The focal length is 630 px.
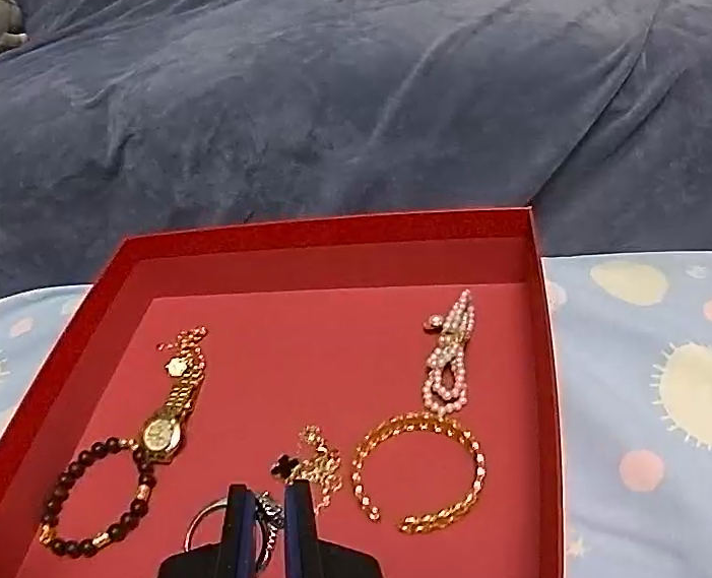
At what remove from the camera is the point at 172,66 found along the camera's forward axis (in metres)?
0.78

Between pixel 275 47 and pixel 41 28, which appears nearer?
pixel 275 47

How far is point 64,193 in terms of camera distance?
0.82m

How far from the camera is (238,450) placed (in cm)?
28.6

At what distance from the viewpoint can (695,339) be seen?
0.29m

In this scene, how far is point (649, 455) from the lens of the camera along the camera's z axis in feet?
0.79

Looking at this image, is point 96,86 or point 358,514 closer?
point 358,514

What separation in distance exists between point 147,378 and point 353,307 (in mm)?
122

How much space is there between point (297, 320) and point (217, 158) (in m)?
0.49

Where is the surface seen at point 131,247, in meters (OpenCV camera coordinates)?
(-0.135, -0.027, 0.361)

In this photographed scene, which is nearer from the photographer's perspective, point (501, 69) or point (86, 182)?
point (501, 69)

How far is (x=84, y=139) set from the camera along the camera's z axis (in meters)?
0.79

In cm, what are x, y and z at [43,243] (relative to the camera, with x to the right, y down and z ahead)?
(-47.3, -7.7, 86.8)

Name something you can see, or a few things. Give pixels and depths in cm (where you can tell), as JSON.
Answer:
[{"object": "red tray", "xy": [549, 411], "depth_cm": 22.9}, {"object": "silver ring", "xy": [211, 522]}, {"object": "dark bead bracelet", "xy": [90, 503]}, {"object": "gold bangle", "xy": [421, 472]}]

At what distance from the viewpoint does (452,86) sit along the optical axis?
2.309 ft

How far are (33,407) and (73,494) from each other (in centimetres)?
4.8

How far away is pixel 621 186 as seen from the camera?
0.72 meters

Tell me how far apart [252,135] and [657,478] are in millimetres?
644
